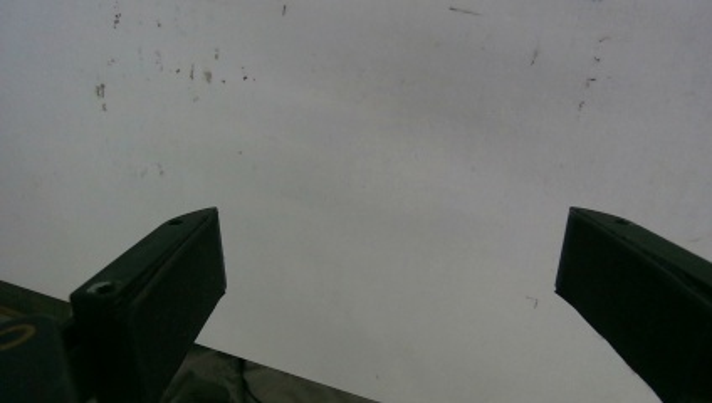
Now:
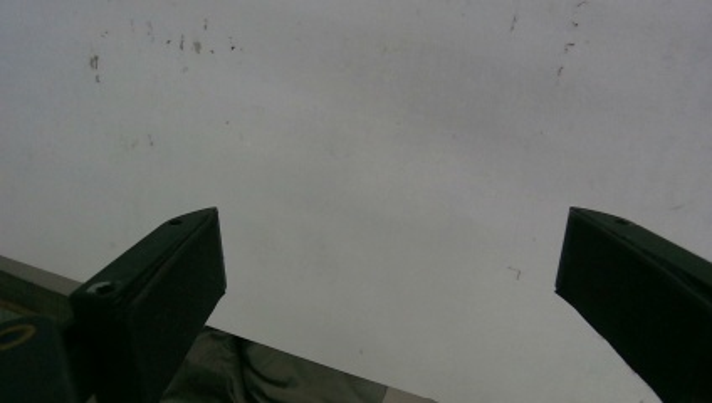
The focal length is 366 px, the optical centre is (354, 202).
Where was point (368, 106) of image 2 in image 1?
[384, 137]
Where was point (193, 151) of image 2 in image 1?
[205, 180]
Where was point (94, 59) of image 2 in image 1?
[101, 88]
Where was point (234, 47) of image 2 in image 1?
[246, 77]
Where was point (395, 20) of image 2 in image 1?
[412, 53]
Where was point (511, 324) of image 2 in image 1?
[526, 349]
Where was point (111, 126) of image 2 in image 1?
[119, 155]
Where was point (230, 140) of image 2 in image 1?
[243, 169]
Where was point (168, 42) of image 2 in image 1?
[178, 71]
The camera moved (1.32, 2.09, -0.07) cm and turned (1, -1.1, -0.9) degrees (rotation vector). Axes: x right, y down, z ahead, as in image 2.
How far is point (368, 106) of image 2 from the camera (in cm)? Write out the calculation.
Match in image 1: (384, 137)
Lens distortion: small
With the camera's turn undone = (384, 137) rotated by (-1, 1.1, 0.9) degrees = (392, 144)
Shift in y = 144 - 106 = 38 px
Pixels from centre = 144 - 202 = -58 px
Depth = (focal length · move down - pixels from centre · move ahead) / shift = (366 · 2.09 - (-58) · (-0.07)) / 38 = (764.94 - 4.06) / 38 = 760.88 / 38 = 20.0 cm
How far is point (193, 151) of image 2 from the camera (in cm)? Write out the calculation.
Match in image 1: (205, 180)
Lens distortion: small
With the camera's turn undone = (205, 180) rotated by (-1, 1.1, 0.9) degrees = (214, 184)
Shift in y = 184 - 151 = 33 px
Pixels from centre = 184 - 202 = -18 px
Depth = (focal length · move down - pixels from centre · move ahead) / shift = (366 · 2.09 - (-18) · (-0.07)) / 33 = (764.94 - 1.26) / 33 = 763.68 / 33 = 23.1 cm
